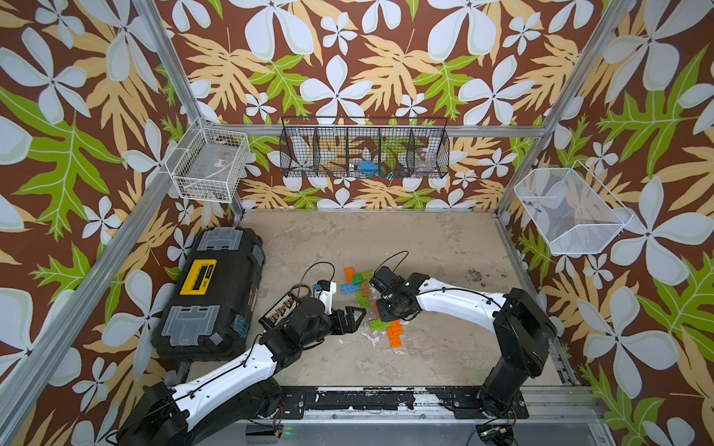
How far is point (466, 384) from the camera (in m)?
0.80
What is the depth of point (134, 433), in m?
0.42
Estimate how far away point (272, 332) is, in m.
0.63
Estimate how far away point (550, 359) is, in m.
0.84
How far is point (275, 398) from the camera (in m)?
0.66
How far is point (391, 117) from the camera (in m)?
0.93
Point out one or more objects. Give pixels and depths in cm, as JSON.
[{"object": "orange brick", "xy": [349, 272], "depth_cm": 101.1}, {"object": "tan brick", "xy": [365, 292], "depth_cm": 95.5}, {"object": "white wire basket", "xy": [206, 165], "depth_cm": 86.7}, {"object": "black yellow toolbox", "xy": [216, 290], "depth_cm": 79.3}, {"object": "white mesh basket", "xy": [562, 204], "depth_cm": 89.4}, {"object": "black wire basket", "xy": [403, 147], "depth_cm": 99.3}]
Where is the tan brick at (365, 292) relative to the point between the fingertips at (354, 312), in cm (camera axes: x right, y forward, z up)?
3.7, 15.7, 2.7
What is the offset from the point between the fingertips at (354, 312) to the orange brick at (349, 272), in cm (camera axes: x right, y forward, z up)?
-1.9, 21.3, 9.2
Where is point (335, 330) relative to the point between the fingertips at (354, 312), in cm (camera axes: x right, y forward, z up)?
-4.9, -8.6, -2.3
